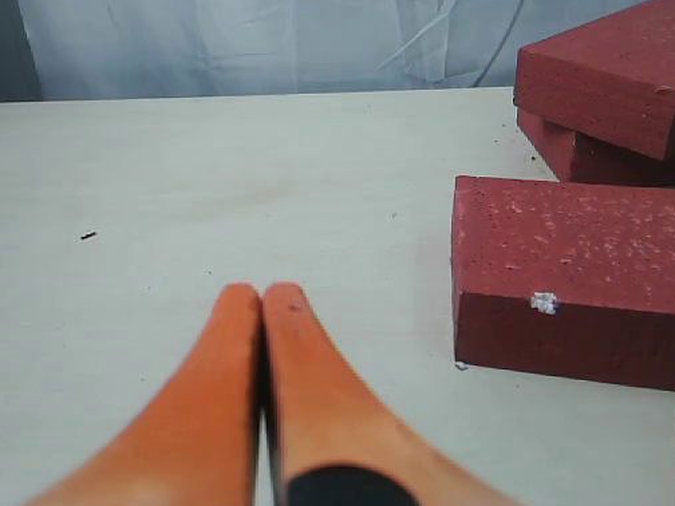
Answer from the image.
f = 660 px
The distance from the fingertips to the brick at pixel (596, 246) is 31 centimetres.
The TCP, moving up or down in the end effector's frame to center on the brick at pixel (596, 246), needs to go 10 centimetres down.
